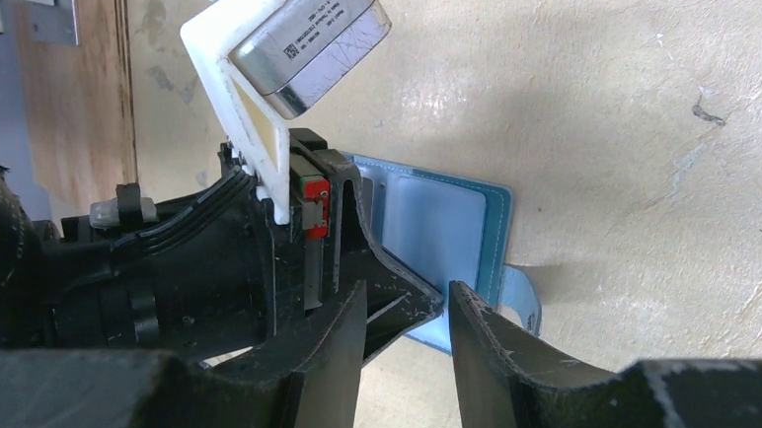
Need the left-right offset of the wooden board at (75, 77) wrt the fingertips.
32.3 cm left
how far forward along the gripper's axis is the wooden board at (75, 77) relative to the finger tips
Approx. 30.1 cm
